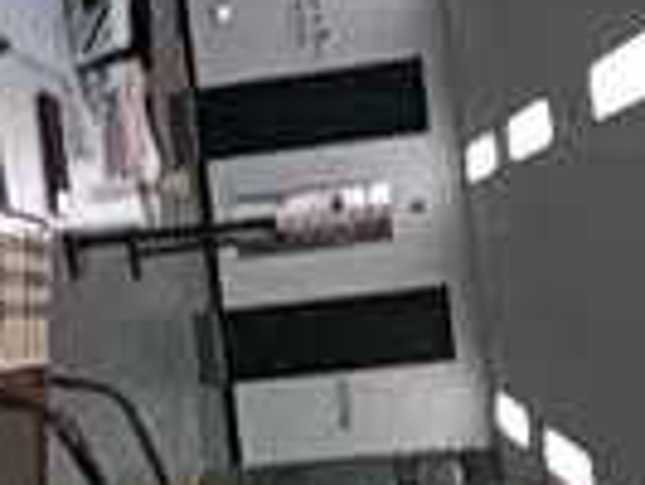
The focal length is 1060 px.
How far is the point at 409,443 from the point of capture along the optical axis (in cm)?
1096.4

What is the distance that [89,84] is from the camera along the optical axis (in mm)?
1571

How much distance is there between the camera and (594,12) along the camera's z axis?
19.891 feet

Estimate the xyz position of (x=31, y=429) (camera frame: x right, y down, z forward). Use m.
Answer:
(-0.570, 0.366, 1.992)

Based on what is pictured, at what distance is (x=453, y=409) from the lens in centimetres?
1094.6

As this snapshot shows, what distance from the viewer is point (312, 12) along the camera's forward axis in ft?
35.891

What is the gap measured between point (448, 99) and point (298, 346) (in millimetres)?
2922

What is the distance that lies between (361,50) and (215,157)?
182.5cm

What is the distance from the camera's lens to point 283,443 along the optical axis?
1101.9cm

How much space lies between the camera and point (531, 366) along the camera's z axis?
8.857 m

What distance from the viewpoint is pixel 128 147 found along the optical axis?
1801 millimetres

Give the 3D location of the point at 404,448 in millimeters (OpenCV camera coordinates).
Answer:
(798, 2118, 10974)

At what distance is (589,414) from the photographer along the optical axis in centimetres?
711.8

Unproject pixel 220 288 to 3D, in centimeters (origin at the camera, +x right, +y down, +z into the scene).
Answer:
(-109.6, 48.7, 1101.0)
